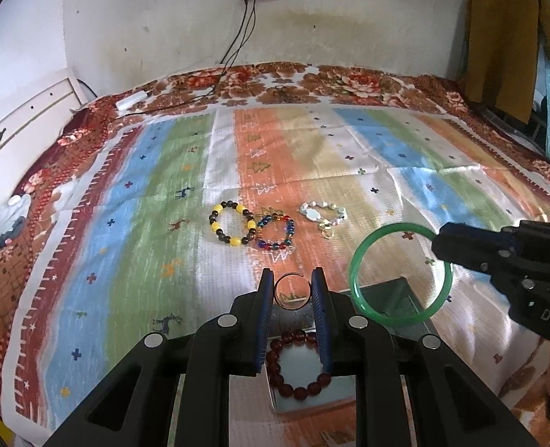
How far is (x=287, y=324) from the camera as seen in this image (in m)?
0.231

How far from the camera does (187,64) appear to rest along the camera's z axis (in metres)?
0.865

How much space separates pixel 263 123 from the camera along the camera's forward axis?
60.9 cm

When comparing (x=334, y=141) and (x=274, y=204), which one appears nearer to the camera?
(x=274, y=204)

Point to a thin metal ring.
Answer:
(292, 307)

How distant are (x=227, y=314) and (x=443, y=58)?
159.2cm

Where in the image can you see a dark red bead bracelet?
[300, 364]

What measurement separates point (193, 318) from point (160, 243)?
0.433 feet

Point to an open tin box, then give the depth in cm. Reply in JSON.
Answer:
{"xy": [346, 389], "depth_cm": 18.1}

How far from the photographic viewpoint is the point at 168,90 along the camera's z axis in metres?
0.836

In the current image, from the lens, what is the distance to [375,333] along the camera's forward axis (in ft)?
0.226

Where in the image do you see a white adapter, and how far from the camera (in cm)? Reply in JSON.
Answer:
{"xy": [130, 100], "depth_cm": 78.7}

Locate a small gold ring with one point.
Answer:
[328,233]

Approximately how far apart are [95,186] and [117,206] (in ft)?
0.438

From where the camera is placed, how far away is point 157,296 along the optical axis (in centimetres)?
25.2

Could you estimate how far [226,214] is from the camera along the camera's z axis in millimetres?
362

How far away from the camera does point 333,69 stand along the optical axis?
0.903 meters

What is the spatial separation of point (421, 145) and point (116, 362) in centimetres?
77.0

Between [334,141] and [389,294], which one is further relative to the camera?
[334,141]

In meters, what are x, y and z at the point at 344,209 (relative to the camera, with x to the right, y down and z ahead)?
(0.108, -0.022, 0.366)

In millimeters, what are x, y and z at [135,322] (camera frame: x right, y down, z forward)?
(-160, 112, 224)

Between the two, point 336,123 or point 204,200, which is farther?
point 336,123

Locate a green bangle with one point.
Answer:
(399, 274)
